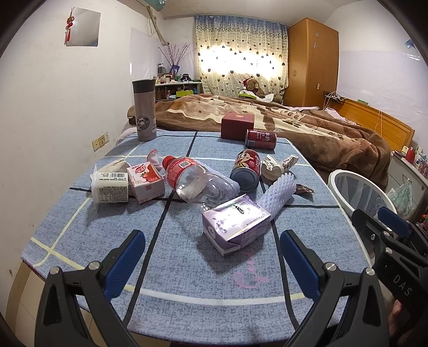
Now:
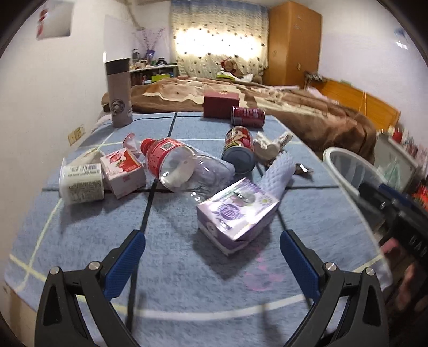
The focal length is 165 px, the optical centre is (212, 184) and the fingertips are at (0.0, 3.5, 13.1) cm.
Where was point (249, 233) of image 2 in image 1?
[241, 238]
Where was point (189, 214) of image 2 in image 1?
[197, 221]
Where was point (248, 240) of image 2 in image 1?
[240, 244]
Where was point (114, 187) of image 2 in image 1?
[137, 193]
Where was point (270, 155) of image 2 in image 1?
[275, 176]
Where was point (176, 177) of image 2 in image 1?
[189, 190]
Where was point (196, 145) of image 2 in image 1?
[210, 164]
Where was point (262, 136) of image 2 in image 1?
[271, 159]
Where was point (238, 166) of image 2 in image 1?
[244, 185]
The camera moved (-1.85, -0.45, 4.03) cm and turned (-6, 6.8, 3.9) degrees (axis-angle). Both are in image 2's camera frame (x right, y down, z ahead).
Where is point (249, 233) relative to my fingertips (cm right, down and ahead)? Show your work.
Match in image 1: (241, 238)
Lens distortion: small
With the camera's turn undone = (241, 238) rotated by (6, -6.8, -3.9) degrees = (223, 217)
Shift in x = 223 - 249 = -26 px
Pixels from centre = 223 - 212 = 11 px
Depth = (focal length * move right - pixels from centre * move ahead) / shift = (165 * (-1.85) - 11 * 4.03) / (-26) = (-305.25 - 44.33) / (-26) = -349.58 / (-26) = 13.4 cm
Right of the camera: about 3.2 cm
Down from the camera: about 4.2 cm
From the fingertips = (right, down, depth) - fingertips = (3.2, 4.2, 13.4) - (0.0, 3.5, 13.1) = (3.2, 0.7, 0.3) cm
Between the fingers? maybe
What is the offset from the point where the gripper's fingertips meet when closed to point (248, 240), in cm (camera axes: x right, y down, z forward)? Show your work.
Match in image 1: (240, 244)
Lens distortion: small
With the camera's turn undone = (240, 244) rotated by (6, -6.8, -3.9) degrees = (223, 223)
Shift in x = 223 - 248 = -25 px
Pixels from centre = 223 - 212 = 11 px
Depth = (focal length * move right - pixels from centre * move ahead) / shift = (165 * (-1.85) - 11 * 4.03) / (-25) = (-305.25 - 44.33) / (-25) = -349.58 / (-25) = 14.0 cm
Right of the camera: about 3.2 cm
Down from the camera: about 5.0 cm
From the fingertips = (right, down, depth) - fingertips = (3.2, 5.0, 14.0) - (0.0, 3.5, 13.1) = (3.2, 1.5, 0.9) cm
Between the fingers? maybe
